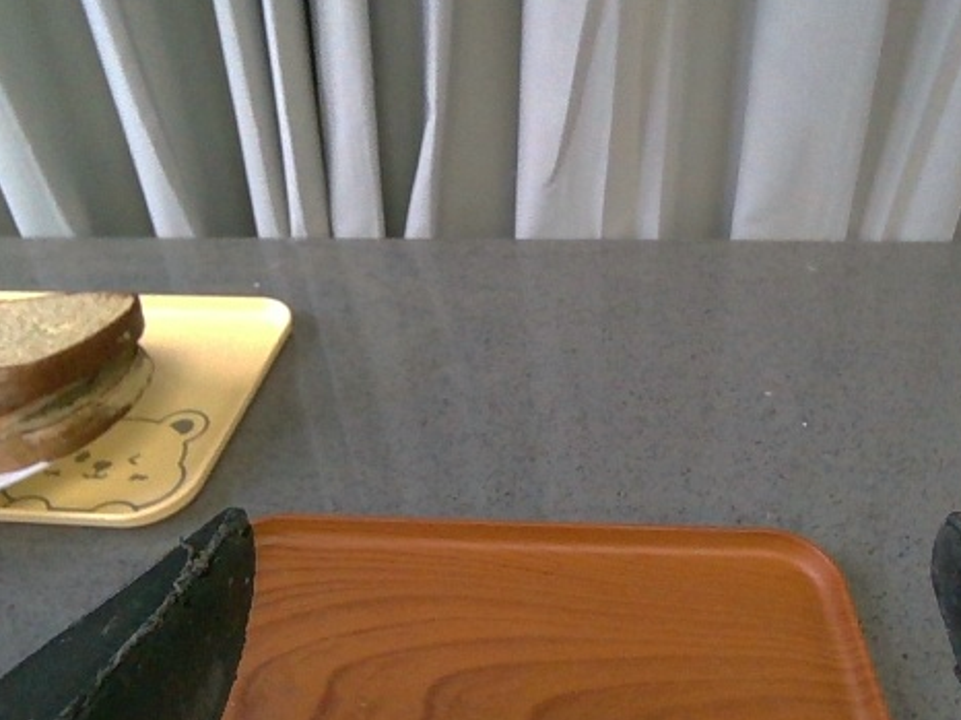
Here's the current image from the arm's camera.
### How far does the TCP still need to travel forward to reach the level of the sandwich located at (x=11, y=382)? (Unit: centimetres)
Approx. 27.7cm

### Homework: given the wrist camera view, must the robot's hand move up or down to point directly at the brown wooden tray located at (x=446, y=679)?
Down

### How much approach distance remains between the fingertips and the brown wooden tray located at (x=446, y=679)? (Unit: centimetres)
Approx. 15.5cm

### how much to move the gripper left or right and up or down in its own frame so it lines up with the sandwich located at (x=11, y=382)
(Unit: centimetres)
27.4cm left / 15.5cm down

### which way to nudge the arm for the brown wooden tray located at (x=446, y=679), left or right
Left

